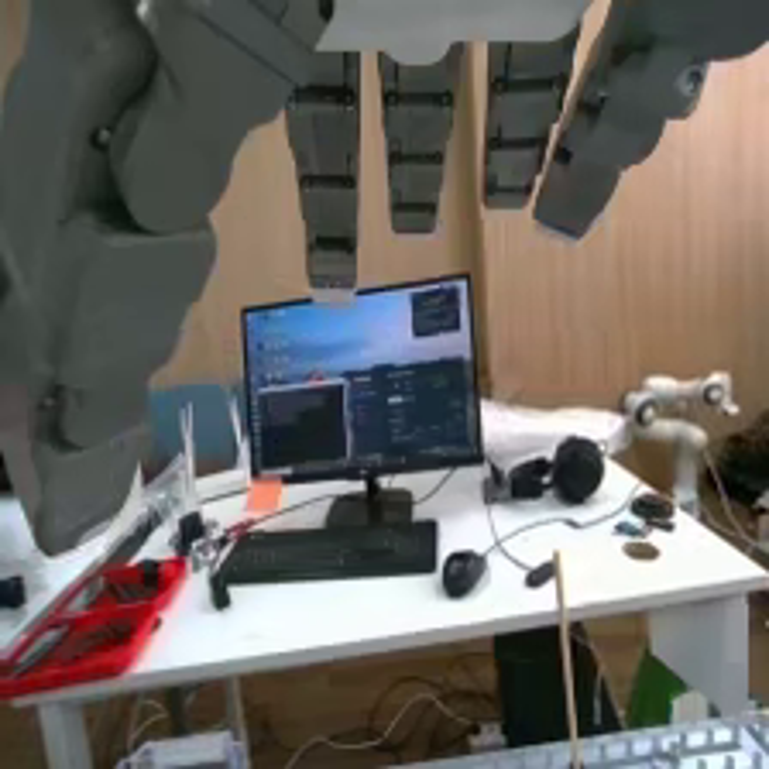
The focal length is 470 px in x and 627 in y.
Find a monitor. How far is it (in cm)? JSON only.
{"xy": [375, 386], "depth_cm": 108.1}
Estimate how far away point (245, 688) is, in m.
1.844
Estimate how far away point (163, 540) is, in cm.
112.2
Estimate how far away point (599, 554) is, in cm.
84.3
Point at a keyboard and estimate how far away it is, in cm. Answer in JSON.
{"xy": [382, 547], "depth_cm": 93.7}
